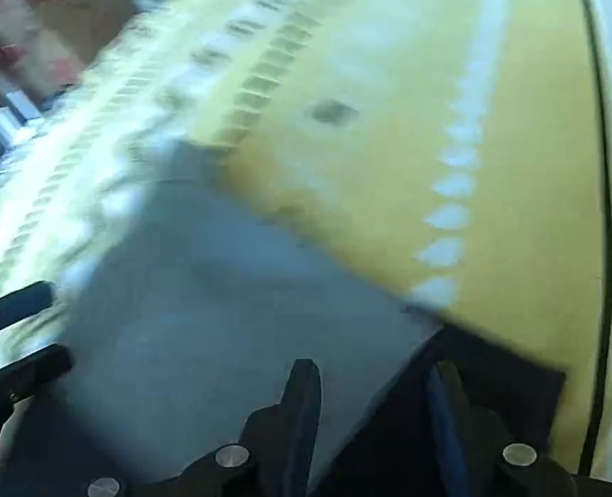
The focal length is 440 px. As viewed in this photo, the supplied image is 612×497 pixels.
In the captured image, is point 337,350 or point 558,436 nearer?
point 558,436

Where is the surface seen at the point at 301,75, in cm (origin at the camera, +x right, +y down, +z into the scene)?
(-0.6, -12.4, 30.0)

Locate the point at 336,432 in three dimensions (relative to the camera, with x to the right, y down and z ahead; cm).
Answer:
(0.9, 5.8, 13.1)

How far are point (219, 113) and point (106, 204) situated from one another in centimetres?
11.5

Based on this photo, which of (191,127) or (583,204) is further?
(191,127)

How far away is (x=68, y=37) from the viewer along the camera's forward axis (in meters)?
1.294

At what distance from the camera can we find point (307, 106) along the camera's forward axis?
0.271 metres

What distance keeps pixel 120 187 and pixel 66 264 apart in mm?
75

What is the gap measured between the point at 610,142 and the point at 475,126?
0.209ft

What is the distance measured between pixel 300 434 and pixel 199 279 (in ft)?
0.439

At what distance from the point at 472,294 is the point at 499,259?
1.6 centimetres

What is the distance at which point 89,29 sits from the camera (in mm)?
1356

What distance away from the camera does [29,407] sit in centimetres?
20.1

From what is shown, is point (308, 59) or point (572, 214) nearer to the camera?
point (572, 214)

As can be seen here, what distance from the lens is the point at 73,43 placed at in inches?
51.37

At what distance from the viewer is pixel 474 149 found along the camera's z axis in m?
0.180

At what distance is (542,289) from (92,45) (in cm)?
169.0

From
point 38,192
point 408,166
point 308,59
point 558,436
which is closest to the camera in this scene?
point 558,436

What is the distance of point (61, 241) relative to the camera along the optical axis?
0.346 meters

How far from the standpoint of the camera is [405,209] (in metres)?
0.182

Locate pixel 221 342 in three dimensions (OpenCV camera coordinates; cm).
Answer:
(-3.5, 3.8, 17.8)

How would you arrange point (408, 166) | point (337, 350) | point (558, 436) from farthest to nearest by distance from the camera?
point (408, 166) > point (337, 350) > point (558, 436)

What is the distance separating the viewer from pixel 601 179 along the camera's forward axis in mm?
137
